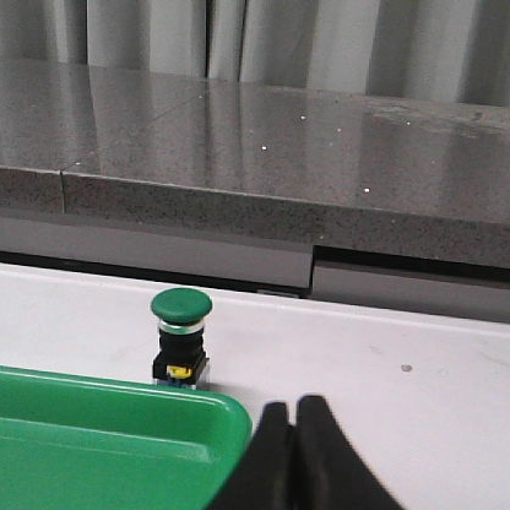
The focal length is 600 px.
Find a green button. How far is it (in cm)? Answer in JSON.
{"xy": [177, 305], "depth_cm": 37.8}
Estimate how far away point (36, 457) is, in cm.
35.4
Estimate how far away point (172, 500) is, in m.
0.334
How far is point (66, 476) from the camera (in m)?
0.343
